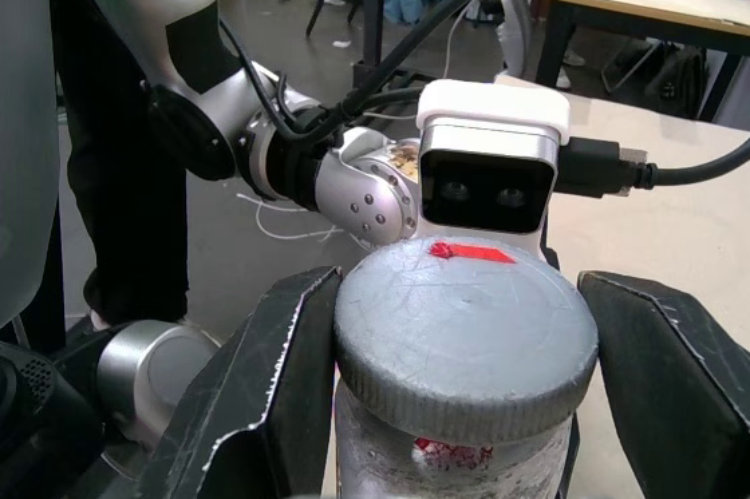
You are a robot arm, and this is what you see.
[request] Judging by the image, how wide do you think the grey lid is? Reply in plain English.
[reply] Looks like 0.042 metres.
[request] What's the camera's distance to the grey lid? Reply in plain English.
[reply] I'd say 0.083 metres.
